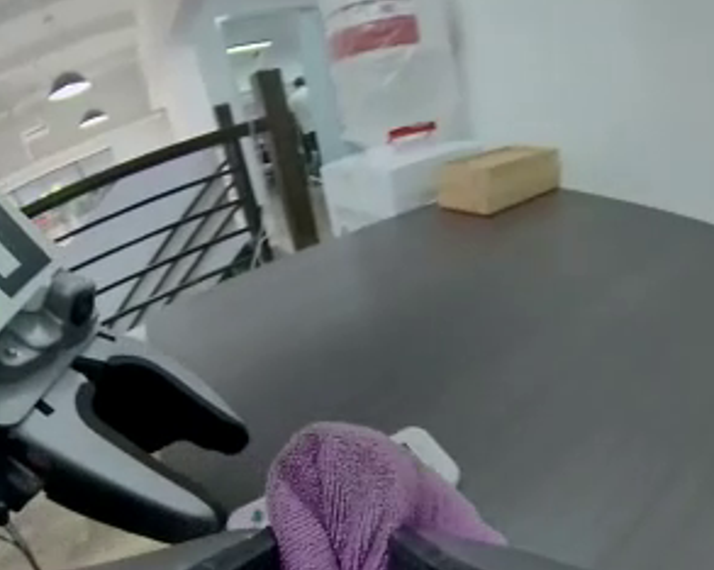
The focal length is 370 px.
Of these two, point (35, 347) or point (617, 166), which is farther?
point (617, 166)

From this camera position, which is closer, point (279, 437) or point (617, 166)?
point (279, 437)

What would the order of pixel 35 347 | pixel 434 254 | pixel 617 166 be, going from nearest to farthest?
pixel 35 347 < pixel 434 254 < pixel 617 166

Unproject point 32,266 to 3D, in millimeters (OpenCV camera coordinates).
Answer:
(-151, -15, 139)

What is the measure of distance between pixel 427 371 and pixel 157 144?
520.6 centimetres

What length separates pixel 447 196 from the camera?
669 millimetres

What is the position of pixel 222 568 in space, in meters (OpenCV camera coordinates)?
(-0.032, 0.066, 0.067)

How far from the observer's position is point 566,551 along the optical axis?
0.481ft

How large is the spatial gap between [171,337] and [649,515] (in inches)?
19.71

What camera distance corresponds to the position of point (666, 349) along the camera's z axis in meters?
0.264

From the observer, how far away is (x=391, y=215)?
73.4 cm

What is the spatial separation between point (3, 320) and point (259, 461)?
7.38 inches

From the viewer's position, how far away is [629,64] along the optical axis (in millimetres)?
504

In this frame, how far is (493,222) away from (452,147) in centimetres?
26.7

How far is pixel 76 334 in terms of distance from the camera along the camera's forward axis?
0.507 feet

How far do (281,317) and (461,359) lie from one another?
0.217m

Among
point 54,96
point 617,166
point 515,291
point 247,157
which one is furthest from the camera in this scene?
point 54,96

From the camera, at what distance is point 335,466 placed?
9.8 centimetres

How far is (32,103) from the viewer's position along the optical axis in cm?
348.1

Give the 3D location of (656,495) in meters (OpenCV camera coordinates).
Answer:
(0.178, 0.114, 0.159)

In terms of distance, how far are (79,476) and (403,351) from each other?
0.870ft

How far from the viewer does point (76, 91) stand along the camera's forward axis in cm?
370.0

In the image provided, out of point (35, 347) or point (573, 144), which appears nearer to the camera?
point (35, 347)
